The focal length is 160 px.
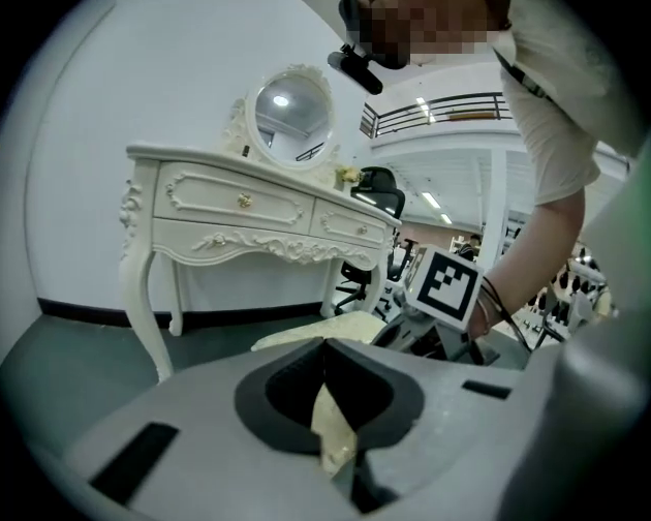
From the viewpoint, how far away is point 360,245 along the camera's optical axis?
22.97 inches

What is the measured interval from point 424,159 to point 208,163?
11.489 ft

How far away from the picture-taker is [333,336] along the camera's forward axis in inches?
12.40

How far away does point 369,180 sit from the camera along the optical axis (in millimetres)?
973

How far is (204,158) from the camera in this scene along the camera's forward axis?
0.229 m

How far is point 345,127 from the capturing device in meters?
0.822

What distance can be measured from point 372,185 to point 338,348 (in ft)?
3.568

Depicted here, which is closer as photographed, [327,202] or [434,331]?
[434,331]

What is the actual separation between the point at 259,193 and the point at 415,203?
5.771 m

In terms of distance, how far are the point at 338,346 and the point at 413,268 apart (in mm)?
127

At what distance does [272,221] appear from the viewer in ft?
1.259

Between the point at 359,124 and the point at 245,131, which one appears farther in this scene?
the point at 359,124

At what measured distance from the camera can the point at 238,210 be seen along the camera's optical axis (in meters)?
0.315

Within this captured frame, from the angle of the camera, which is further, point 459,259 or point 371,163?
point 371,163

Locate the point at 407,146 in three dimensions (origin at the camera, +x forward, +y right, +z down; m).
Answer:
(2.282, 1.507, -2.104)

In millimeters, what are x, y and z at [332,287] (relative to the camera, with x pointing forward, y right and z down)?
(1074, 47, 192)

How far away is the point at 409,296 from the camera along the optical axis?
132 mm
